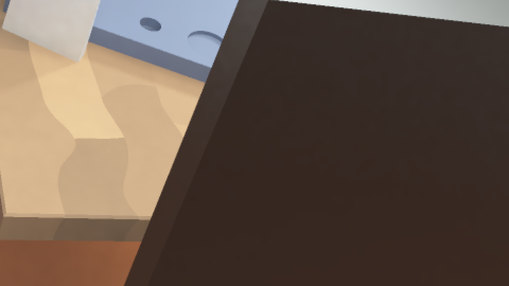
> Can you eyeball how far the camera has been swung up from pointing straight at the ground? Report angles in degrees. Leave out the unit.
52
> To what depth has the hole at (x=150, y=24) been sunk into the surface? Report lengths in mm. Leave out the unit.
10
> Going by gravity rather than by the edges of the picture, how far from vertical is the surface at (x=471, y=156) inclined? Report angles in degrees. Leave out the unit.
0
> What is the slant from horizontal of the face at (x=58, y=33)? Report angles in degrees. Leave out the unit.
79
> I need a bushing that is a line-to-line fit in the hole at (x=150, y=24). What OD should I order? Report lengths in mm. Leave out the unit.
21
